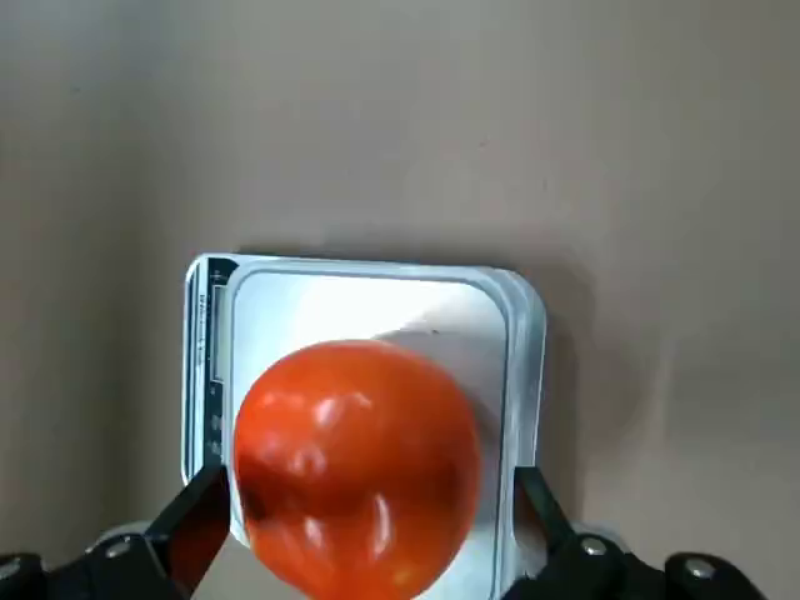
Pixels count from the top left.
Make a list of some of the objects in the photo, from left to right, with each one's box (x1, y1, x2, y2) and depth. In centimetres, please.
1. silver digital scale: [181, 254, 546, 600], 18.0 cm
2. red tomato: [234, 341, 480, 600], 13.6 cm

